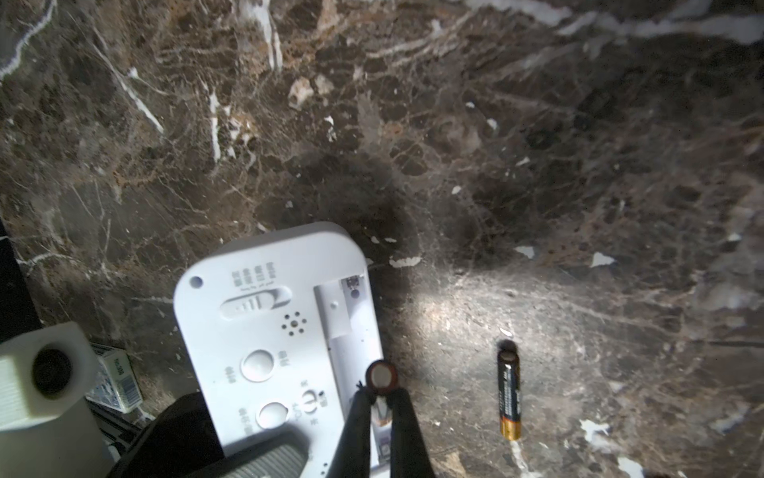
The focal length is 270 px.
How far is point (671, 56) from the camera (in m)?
0.091
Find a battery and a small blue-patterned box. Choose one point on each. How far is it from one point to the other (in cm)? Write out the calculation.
Battery: pixel (382, 377), depth ≈ 8.8 cm
Small blue-patterned box: pixel (118, 383), depth ≈ 29.7 cm
Difference across the image ≈ 30.9 cm
Depth difference = 29.7 - 8.8 = 20.9 cm
Distance = sqrt(difference across the image^2 + depth difference^2) = sqrt(30.9^2 + 20.9^2) = 37.3 cm
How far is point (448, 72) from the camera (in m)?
0.117
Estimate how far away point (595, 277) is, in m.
0.114
